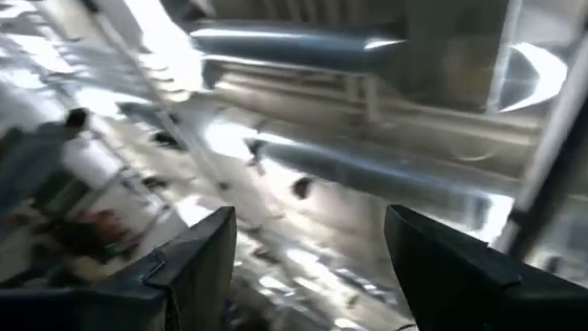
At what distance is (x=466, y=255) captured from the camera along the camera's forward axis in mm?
72

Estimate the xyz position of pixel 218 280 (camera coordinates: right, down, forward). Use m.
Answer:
(-0.019, 0.029, 0.084)

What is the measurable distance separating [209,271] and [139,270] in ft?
0.055

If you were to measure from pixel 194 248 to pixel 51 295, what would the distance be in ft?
0.130

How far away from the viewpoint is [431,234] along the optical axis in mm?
84

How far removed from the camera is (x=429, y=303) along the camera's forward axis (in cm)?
8.3

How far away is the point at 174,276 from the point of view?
6.2 centimetres

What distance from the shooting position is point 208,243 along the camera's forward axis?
0.253ft

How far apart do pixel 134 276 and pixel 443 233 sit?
2.77 inches

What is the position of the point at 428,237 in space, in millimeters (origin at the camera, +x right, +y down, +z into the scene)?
(32, 17, 83)

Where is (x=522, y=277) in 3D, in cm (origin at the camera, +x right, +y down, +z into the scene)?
(4.2, 2.1, 6.3)

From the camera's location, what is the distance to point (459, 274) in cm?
7.1

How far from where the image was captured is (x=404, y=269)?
0.311ft

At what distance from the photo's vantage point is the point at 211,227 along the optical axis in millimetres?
85

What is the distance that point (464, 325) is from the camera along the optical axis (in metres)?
0.070

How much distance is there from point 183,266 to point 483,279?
57mm

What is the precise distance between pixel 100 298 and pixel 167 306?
19 millimetres

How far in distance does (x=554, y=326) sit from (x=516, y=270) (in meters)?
0.017
